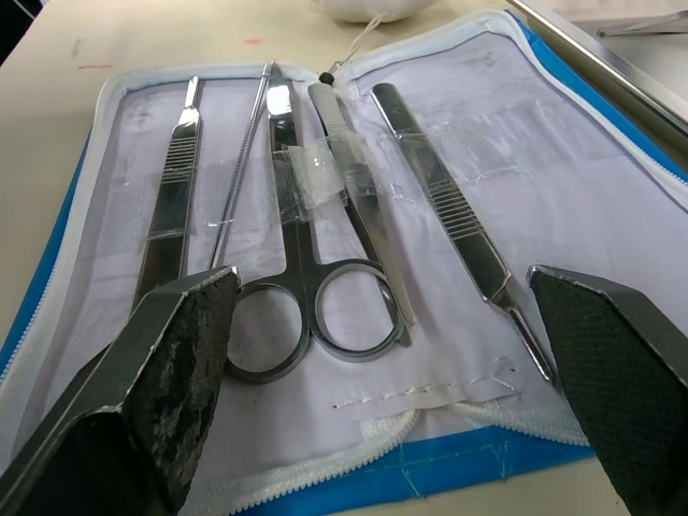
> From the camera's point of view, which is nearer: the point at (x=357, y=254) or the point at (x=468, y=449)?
The point at (x=468, y=449)
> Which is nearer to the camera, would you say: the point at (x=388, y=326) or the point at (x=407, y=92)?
The point at (x=388, y=326)
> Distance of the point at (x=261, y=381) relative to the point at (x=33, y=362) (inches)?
1.9 inches
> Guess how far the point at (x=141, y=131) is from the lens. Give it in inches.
6.0 inches
